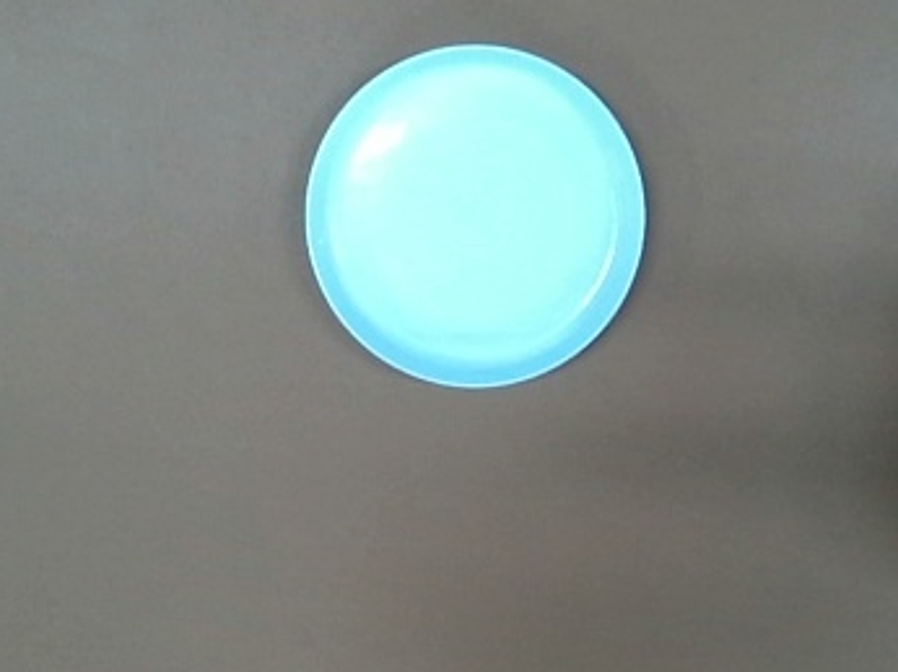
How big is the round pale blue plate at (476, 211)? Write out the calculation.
True size ≈ 18.4 cm
Edges: (476, 48), (476, 385)
Apparent size = 385 − 48 = 337 px
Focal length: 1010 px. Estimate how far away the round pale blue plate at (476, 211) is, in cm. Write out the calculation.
Distance from the camera = focal length × true size ÷ apparent size = 1010 × 18.4 ÷ 337 = 55.1 cm
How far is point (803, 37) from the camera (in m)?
0.55
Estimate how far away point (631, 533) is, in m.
0.60
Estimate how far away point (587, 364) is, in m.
0.58
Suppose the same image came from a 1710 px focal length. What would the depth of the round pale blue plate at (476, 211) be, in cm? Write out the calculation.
Distance from the camera = focal length × true size ÷ apparent size = 1710 × 18.4 ÷ 337 = 93.4 cm
